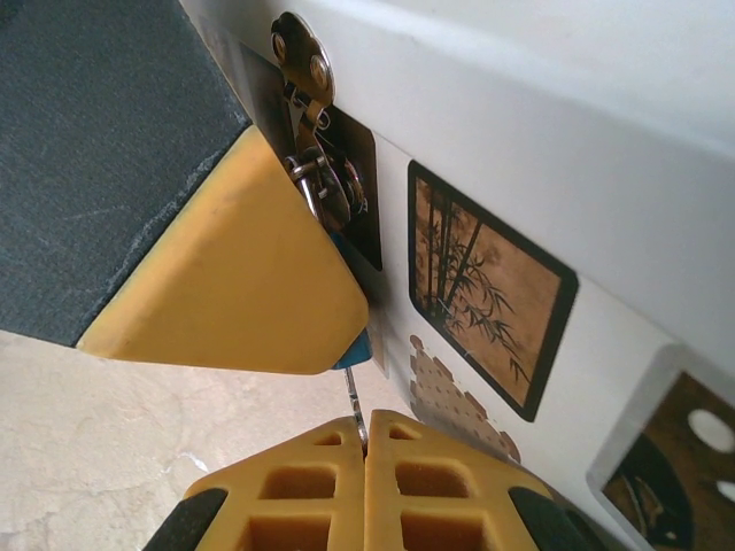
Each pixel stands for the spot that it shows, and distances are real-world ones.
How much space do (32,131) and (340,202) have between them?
47 millimetres

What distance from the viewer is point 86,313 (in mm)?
58

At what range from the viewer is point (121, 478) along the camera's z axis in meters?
0.237

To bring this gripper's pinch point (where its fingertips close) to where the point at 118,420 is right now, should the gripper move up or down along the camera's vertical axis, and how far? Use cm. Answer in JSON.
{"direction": "down", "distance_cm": 5.1}

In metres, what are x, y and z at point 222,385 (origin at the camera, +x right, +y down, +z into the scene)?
(-0.076, 0.060, 0.239)

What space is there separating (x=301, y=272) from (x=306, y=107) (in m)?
0.030

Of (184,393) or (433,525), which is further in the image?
(184,393)

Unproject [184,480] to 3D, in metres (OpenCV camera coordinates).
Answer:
(-0.089, 0.103, 0.222)

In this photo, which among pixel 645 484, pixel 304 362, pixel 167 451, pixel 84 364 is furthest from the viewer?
pixel 84 364

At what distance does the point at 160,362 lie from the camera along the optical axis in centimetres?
6.2

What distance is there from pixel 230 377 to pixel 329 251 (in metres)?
0.192

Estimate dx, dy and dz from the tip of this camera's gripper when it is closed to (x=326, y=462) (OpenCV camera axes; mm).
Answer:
(-7, -4, -22)

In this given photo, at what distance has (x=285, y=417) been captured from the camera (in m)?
0.216

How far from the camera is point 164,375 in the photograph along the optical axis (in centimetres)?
25.8

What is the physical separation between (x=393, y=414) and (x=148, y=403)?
0.212 meters

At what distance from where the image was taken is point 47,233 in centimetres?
5.6

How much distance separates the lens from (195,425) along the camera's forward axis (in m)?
0.234

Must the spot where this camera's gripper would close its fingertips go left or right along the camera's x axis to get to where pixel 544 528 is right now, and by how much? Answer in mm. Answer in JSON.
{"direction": "right", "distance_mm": 22}

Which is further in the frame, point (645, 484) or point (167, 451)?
point (167, 451)

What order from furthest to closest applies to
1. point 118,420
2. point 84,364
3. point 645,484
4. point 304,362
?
point 84,364 → point 118,420 → point 304,362 → point 645,484

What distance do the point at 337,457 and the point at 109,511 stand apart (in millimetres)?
223

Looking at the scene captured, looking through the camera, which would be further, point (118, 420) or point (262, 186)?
point (118, 420)

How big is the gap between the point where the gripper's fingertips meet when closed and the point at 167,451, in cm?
18.4

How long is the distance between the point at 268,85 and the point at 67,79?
0.129ft

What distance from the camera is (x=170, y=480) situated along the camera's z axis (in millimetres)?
225

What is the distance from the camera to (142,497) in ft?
0.744

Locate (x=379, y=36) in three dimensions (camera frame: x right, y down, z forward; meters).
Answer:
(0.002, -0.027, 0.052)
